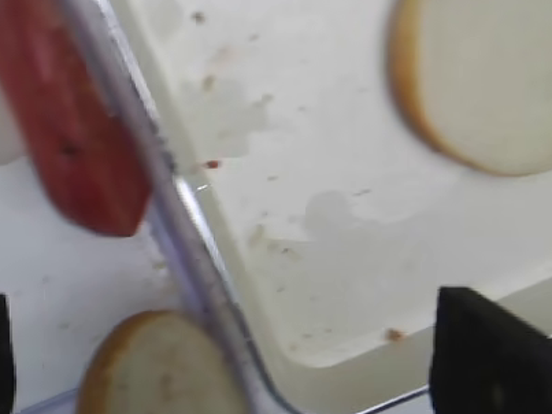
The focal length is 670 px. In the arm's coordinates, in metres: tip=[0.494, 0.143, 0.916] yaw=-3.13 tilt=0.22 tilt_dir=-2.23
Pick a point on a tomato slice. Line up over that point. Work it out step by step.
Tomato slice: at (82, 147)
Spot straight below the gripper: (170, 191)
Offset right in the image ≈ -0.029 m
Offset up in the image ≈ 0.024 m
Image right, in the arm's axes = (cos(yaw), sin(yaw)) = (cos(-3.13), sin(-3.13)) = (-1.000, -0.012)
Image up, in the arm's axes = (-sin(yaw), cos(yaw)) = (0.012, -1.000)
Move = offset right * image right + offset up * image up = -0.029 * (-1.000, -0.012) + 0.024 * (0.012, -1.000) = (0.029, -0.024) m
Target = tip + move = (0.494, 0.143) + (0.029, -0.024) = (0.523, 0.119) m
Distance to move = sqrt(0.029^2 + (-0.024)^2) = 0.038 m
Lined up before the move (within 0.02 m)? 0.038 >= 0.02, so no
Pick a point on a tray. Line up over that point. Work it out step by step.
Tray: at (232, 6)
Spot straight below the gripper: (170, 191)
Offset right in the image ≈ 0.024 m
Offset up in the image ≈ 0.066 m
Image right, in the arm's axes = (cos(yaw), sin(yaw)) = (cos(-3.13), sin(-3.13)) = (-1.000, -0.012)
Image up, in the arm's axes = (-sin(yaw), cos(yaw)) = (0.012, -1.000)
Move = offset right * image right + offset up * image up = 0.024 * (-1.000, -0.012) + 0.066 * (0.012, -1.000) = (-0.023, -0.066) m
Target = tip + move = (0.494, 0.143) + (-0.023, -0.066) = (0.471, 0.077) m
Distance to move = sqrt((-0.023)^2 + (-0.066)^2) = 0.070 m
Lined up before the move (within 0.02 m)? 0.070 >= 0.02, so no
